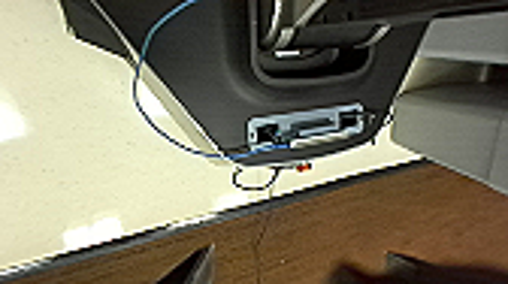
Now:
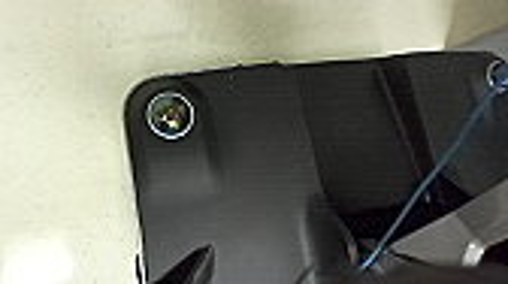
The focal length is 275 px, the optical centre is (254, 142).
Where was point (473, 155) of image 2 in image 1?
out of view
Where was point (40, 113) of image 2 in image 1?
out of view
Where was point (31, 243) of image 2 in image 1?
out of view
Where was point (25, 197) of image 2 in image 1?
out of view
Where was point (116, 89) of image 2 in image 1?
out of view
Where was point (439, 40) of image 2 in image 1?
out of view
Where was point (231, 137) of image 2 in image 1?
out of view
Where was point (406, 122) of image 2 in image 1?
out of view
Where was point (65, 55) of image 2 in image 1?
out of view
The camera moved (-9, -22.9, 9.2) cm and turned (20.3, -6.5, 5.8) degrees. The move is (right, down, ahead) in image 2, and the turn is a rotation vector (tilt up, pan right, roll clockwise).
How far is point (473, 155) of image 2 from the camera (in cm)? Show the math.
Same point in image 1: out of view, so can't triangulate
Depth by eye ≈ 43.8 cm
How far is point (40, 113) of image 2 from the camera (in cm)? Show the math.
Same point in image 1: out of view, so can't triangulate
Depth by eye ≈ 54.8 cm
